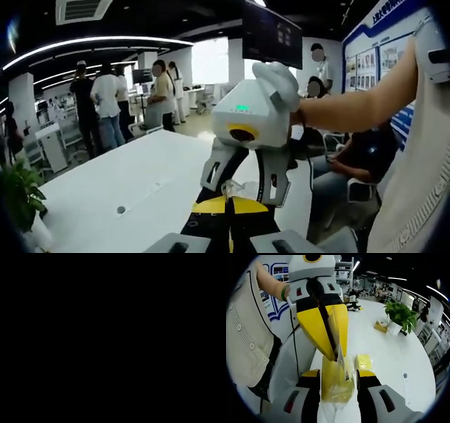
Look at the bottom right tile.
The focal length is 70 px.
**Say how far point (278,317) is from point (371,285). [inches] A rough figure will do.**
229 inches

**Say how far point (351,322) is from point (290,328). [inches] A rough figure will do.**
63 inches

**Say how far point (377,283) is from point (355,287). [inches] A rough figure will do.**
72 inches

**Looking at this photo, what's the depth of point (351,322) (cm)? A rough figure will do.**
71 centimetres

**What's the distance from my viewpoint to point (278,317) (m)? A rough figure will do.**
1.09 metres

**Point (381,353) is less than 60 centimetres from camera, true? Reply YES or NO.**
YES

